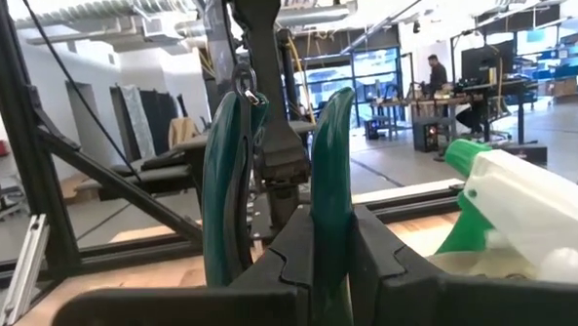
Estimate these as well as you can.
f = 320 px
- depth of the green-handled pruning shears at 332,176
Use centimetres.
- about 9.8 cm
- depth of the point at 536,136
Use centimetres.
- about 436.8 cm
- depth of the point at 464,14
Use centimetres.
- about 477.5 cm
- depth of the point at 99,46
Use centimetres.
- about 455.1 cm
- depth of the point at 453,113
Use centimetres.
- about 409.9 cm
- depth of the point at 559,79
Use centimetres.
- about 474.0 cm
